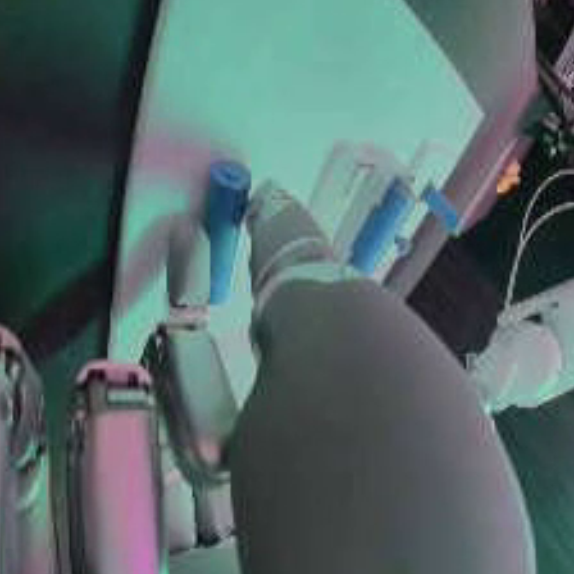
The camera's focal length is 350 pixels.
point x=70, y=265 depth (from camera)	9.5 cm
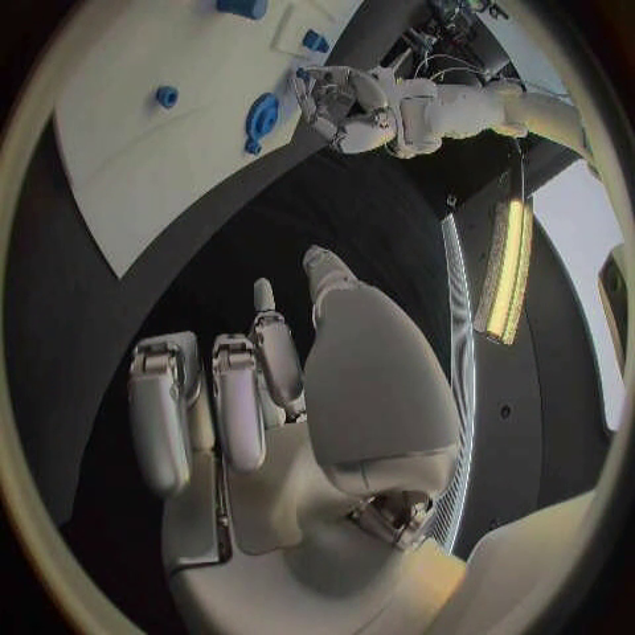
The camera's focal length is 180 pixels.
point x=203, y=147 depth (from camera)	14.7 cm
